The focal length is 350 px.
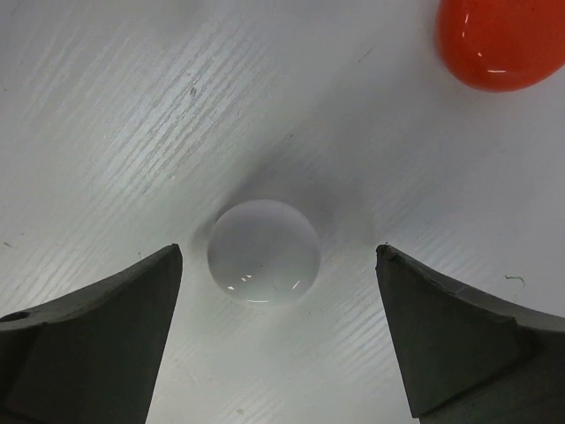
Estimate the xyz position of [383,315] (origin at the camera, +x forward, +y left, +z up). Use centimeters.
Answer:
(16.8, -4.9, -5.0)

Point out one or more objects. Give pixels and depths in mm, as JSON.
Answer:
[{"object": "white disc", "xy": [263, 249], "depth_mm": 143}]

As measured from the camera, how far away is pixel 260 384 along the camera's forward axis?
185 mm

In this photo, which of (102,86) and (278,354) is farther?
(278,354)

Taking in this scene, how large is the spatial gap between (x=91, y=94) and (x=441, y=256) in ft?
0.55

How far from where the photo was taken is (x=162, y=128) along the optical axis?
0.14 meters

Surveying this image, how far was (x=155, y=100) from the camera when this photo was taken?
0.14 meters

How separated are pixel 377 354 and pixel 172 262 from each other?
11.3 cm

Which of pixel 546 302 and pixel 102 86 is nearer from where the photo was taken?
pixel 102 86

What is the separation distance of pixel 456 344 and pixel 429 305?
0.61 inches

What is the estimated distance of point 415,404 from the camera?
0.11 m

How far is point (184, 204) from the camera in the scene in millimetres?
155

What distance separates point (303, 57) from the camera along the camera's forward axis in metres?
0.13

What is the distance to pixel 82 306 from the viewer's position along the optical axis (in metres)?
0.08

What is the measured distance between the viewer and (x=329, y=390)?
184 millimetres

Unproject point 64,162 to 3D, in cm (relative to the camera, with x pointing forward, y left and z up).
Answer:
(15.1, 9.7, 2.3)

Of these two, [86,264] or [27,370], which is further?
[86,264]

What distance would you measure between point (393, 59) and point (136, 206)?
0.411 ft
